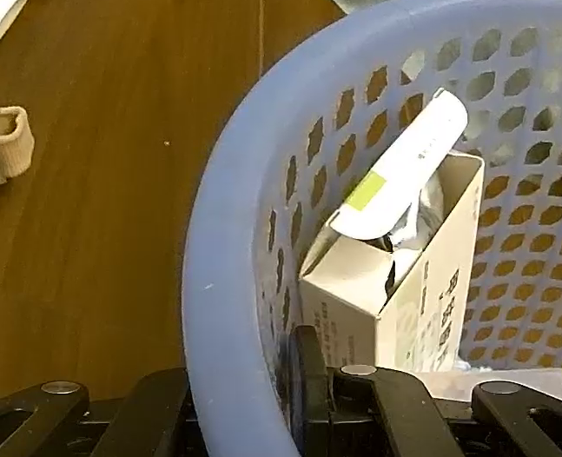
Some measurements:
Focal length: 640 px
**Give me the direct distance from the basket near [242, 210] to the spot at [32, 188]. A rough figure will do.**
22 cm

**I want to know how far the spot at [54, 216] is from the camera. A rough figure will do.**
30 cm from the camera.

**Please estimate how far the spot at [46, 325] lies from the spot at [54, 216]. A rough figure will do.**
approx 6 cm

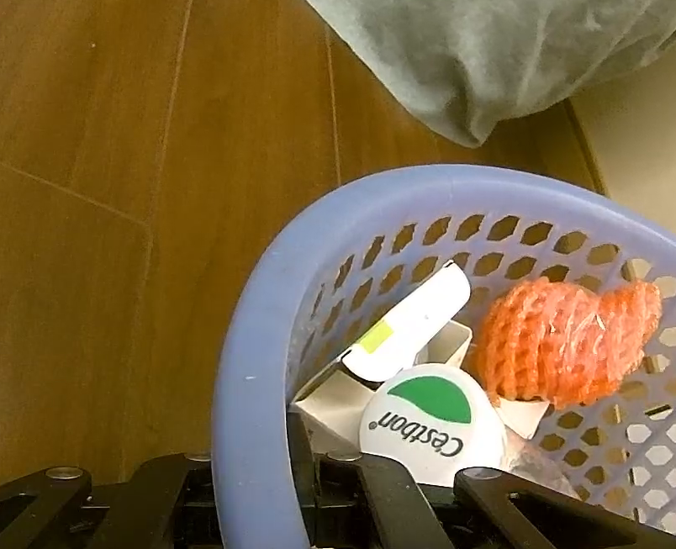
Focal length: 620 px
**Give me the direct distance from the spot at [18, 107] to the spot at [283, 70]. A rough figure will do.**
24 cm

**I want to know how far the spot at [635, 544] is from the camera. A rough figure will do.**
7 cm from the camera.

**Please estimate how far the spot at [557, 81] lies from the spot at [91, 187]. A rough figure will do.**
approx 51 cm

